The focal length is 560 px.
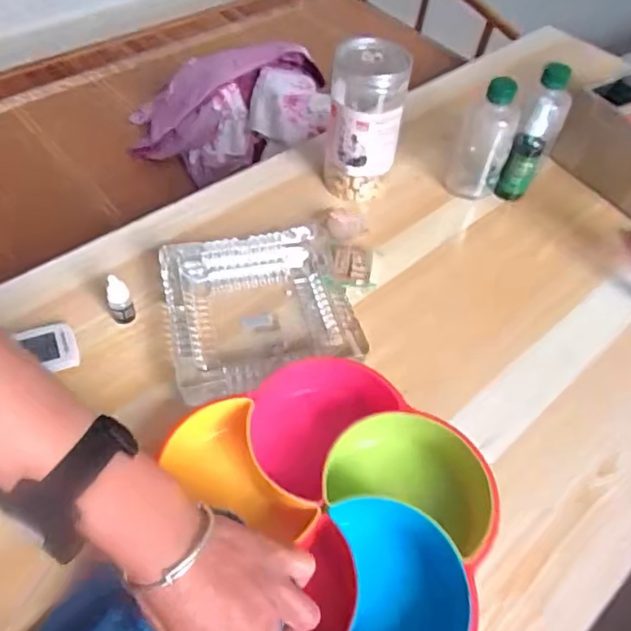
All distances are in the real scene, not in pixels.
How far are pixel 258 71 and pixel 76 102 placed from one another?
0.516m

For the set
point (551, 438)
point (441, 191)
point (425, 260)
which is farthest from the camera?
point (441, 191)

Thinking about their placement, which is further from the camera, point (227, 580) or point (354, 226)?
point (354, 226)

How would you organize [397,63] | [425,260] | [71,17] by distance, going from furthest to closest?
[71,17] > [425,260] > [397,63]

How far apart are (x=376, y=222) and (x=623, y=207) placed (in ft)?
1.013

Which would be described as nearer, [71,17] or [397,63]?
[397,63]

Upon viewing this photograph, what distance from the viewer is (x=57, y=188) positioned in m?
1.357

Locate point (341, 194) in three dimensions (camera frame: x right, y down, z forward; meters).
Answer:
(0.032, -0.153, 0.710)

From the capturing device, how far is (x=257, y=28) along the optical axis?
160.1cm

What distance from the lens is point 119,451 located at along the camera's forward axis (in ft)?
1.002

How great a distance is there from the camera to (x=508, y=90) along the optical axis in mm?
621

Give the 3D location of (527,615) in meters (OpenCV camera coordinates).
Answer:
(0.162, 0.230, 0.428)

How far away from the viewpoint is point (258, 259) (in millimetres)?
624

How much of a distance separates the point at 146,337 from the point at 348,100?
331 mm

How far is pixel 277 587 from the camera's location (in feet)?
1.145

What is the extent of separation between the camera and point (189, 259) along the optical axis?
59.2 cm

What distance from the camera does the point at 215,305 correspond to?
1.922 feet

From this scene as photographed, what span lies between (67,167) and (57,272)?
90.6 centimetres

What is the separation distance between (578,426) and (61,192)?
1.261 meters

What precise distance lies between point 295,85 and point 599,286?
0.770 m

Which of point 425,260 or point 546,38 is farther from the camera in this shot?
point 546,38

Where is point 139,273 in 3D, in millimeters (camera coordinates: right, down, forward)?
(-191, -45, 608)

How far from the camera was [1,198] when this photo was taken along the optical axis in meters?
1.341
